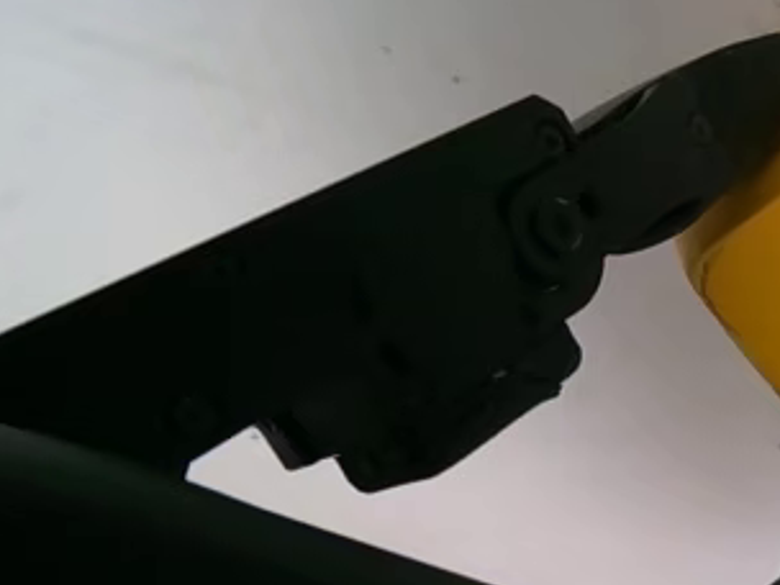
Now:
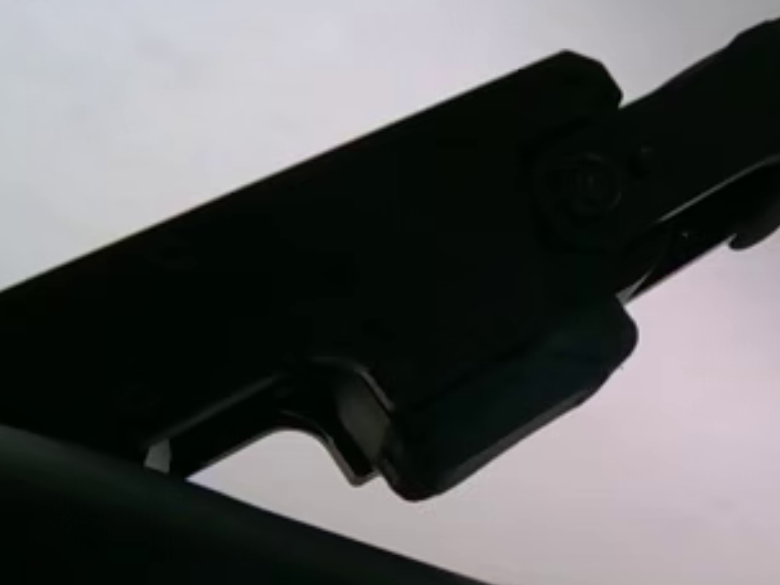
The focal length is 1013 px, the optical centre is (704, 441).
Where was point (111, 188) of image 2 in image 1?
out of view
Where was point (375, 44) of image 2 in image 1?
out of view
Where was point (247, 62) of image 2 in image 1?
out of view
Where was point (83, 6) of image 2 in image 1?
out of view
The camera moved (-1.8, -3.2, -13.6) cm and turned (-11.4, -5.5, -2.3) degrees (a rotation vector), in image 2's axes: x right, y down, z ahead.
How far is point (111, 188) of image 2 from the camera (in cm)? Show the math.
Same point in image 1: out of view, so can't triangulate
Depth by eye ≈ 40.6 cm
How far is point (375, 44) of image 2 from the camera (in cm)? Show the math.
Same point in image 1: out of view, so can't triangulate
Depth by eye ≈ 30.4 cm
